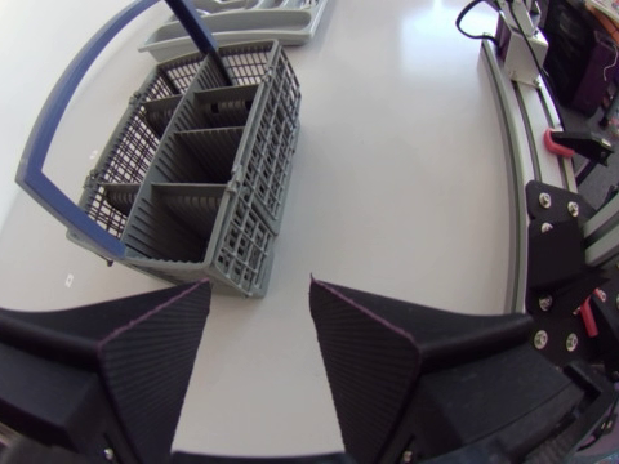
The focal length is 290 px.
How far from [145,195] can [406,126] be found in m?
0.28

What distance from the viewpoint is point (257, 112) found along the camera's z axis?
19.9 cm

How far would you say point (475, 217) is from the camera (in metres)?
0.26

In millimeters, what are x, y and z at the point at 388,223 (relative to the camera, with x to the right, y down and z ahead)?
(76, -7, 271)

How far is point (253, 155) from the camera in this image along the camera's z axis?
197mm

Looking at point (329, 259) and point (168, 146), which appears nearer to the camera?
point (168, 146)

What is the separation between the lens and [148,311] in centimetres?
5.7

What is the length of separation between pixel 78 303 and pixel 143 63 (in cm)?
52.8

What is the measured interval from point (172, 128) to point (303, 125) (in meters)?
0.17

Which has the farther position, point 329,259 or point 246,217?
point 329,259

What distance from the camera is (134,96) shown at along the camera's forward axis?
23.6 centimetres

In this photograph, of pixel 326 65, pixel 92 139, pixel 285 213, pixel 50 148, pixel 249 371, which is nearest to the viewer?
pixel 249 371

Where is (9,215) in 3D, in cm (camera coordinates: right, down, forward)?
(-67.3, -2.0, 40.0)

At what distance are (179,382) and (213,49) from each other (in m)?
0.28

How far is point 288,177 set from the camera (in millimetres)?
290

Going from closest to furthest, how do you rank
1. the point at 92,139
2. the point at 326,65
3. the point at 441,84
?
1. the point at 441,84
2. the point at 326,65
3. the point at 92,139

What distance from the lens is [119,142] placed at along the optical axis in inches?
8.79

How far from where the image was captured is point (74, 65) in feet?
0.34

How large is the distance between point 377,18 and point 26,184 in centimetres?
54.8

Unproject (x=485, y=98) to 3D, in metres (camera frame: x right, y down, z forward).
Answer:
(0.243, -0.167, 0.309)

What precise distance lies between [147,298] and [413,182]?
27.0cm

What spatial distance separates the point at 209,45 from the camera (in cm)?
23.2

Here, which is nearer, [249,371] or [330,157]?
[249,371]
